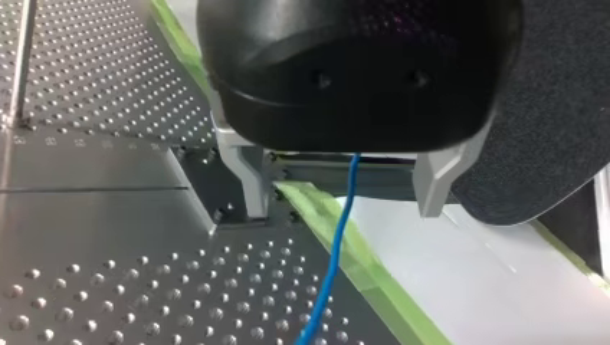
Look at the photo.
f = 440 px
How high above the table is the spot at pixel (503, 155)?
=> 8.0 cm
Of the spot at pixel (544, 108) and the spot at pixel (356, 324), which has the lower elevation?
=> the spot at pixel (356, 324)
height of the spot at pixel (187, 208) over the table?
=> 0.0 cm
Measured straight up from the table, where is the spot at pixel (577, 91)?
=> 18.9 cm
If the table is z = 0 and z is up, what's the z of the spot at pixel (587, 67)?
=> 21.6 cm
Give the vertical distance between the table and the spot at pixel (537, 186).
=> 7.6 cm
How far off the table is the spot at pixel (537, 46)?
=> 20.8 cm
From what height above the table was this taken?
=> 21.1 cm
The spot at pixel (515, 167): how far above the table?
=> 7.8 cm
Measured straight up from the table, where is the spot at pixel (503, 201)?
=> 3.8 cm
